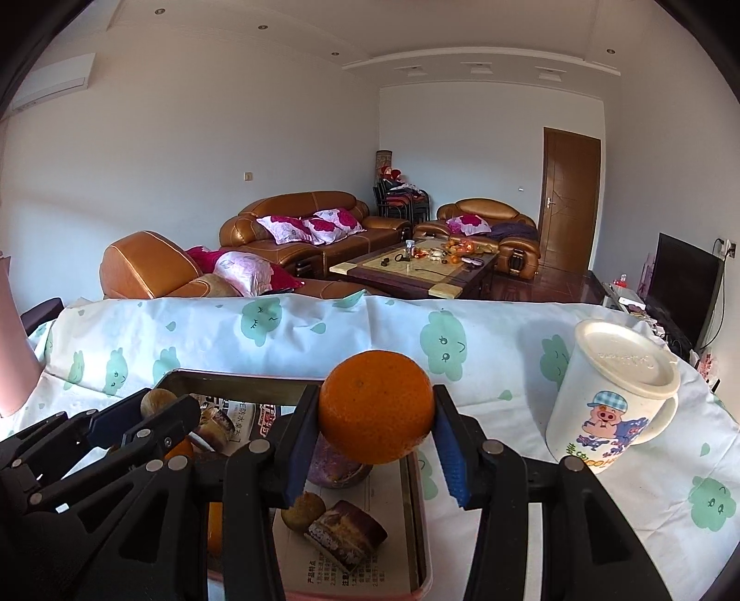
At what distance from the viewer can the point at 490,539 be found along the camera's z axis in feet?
0.134

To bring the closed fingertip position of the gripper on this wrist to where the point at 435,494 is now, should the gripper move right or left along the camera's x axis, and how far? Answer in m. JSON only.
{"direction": "right", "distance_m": 0.040}

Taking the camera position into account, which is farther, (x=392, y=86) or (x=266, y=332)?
(x=392, y=86)

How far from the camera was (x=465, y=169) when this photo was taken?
3618mm

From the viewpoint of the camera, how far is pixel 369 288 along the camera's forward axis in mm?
1513

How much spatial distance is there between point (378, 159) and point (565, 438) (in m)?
4.787

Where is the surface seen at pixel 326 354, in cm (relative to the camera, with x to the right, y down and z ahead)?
(-4.0, 3.1, 24.3)

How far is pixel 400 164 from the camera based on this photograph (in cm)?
402.8

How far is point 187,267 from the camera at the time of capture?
100.1 cm

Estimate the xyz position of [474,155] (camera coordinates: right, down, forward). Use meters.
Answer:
(1.471, -2.377, 3.466)

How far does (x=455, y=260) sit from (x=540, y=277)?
2048 mm

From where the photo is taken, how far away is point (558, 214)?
3.242m

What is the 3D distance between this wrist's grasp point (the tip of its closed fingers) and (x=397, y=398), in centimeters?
3.6

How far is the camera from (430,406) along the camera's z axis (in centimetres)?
9.8

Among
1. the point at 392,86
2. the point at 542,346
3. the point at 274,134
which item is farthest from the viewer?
the point at 392,86

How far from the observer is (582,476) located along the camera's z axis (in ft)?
0.170

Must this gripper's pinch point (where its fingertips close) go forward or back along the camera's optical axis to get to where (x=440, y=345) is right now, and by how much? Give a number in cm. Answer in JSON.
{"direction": "forward", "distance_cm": 12.2}

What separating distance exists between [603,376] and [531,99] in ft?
15.075

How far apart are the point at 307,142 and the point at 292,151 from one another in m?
0.291

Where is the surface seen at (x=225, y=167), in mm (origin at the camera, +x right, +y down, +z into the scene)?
(-1378, -1412, 2124)

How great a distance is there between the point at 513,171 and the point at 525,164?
22.2cm

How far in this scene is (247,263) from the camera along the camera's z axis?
1.247 metres

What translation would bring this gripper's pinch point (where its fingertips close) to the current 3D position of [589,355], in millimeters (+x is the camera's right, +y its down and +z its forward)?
(133, -14, 8)

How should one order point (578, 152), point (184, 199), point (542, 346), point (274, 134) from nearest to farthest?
point (542, 346) < point (184, 199) < point (274, 134) < point (578, 152)

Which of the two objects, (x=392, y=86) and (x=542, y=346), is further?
(x=392, y=86)

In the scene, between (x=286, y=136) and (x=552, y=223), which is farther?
(x=552, y=223)

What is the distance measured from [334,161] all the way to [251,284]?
9.425ft
